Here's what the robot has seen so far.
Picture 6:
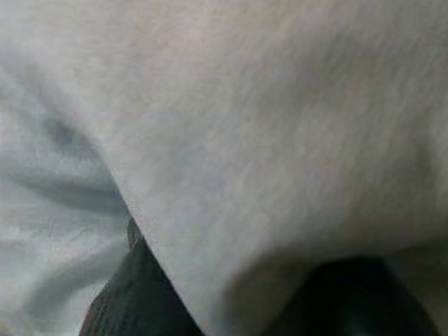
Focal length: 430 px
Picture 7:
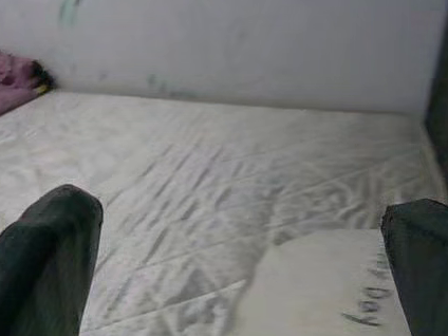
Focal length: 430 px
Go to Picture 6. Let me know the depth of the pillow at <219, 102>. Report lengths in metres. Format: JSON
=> {"answer_m": 0.054}
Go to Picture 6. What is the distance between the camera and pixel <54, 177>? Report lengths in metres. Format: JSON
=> {"answer_m": 0.095}
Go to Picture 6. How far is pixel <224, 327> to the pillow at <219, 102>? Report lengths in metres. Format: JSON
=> {"answer_m": 0.031}
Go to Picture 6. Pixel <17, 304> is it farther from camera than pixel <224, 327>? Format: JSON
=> {"answer": true}
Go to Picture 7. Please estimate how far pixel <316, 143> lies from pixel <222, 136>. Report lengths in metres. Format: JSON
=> {"answer_m": 0.242}
